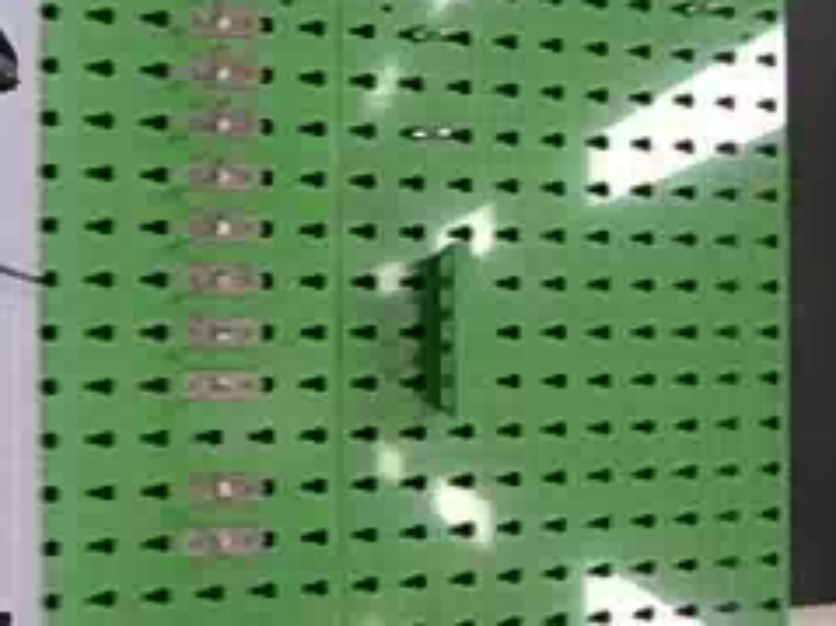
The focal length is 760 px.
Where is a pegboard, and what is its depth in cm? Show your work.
Pixel: (414, 208)
Endpoints: (43, 346), (785, 346)
Apparent size = 785 - 43 = 742 px
Real size ≈ 76.3 cm
Depth = focal length × real size / apparent size = 760 × 76.3 / 742 = 78.2 cm
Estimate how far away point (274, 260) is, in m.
0.73
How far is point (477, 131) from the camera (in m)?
0.77
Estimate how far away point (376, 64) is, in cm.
74.8
